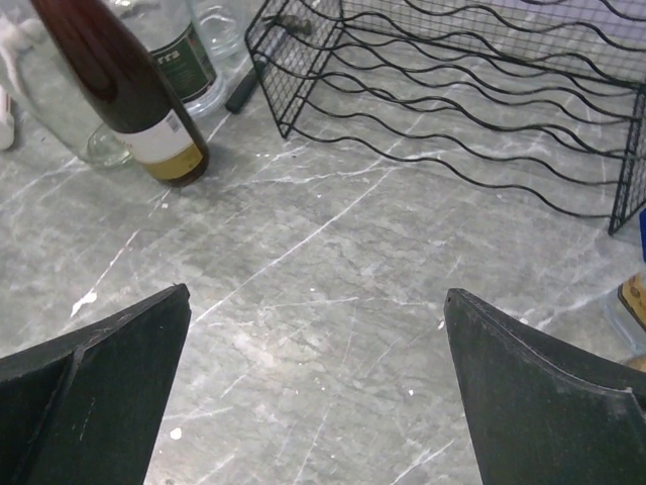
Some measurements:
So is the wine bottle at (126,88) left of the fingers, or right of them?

Left.

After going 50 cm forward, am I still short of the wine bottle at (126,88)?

No.

